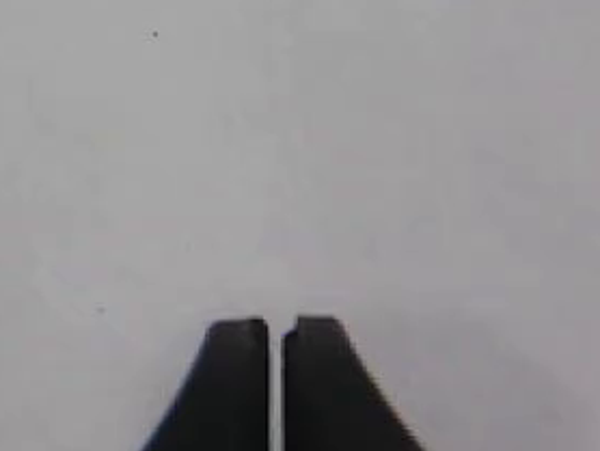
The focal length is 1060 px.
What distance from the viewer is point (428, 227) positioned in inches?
10.51

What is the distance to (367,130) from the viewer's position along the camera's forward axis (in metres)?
0.279

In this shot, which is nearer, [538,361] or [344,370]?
[344,370]

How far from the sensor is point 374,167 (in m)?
0.273

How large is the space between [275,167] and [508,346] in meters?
0.070

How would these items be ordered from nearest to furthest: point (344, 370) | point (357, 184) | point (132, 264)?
point (344, 370), point (132, 264), point (357, 184)

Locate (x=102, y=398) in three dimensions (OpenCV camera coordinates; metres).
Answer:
(-0.041, 0.035, 0.224)

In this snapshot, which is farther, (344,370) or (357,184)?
(357,184)

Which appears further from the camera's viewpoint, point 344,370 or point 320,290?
point 320,290

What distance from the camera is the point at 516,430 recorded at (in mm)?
244

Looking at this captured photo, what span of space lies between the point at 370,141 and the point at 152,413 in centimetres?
9.3

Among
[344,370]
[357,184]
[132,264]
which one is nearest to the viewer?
[344,370]

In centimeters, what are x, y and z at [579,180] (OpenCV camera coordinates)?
(7.5, -1.2, 28.8)

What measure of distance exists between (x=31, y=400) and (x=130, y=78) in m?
0.088

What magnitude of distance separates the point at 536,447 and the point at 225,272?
0.078 m

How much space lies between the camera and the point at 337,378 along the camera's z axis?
0.107m

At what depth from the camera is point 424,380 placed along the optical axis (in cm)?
24.5

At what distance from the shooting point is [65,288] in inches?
9.24

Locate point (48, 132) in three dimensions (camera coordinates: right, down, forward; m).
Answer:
(-0.061, -0.022, 0.254)

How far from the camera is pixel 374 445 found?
9.6 centimetres

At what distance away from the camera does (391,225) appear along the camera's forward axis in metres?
0.265

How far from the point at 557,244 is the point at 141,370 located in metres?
0.112

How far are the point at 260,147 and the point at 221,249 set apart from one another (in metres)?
0.032
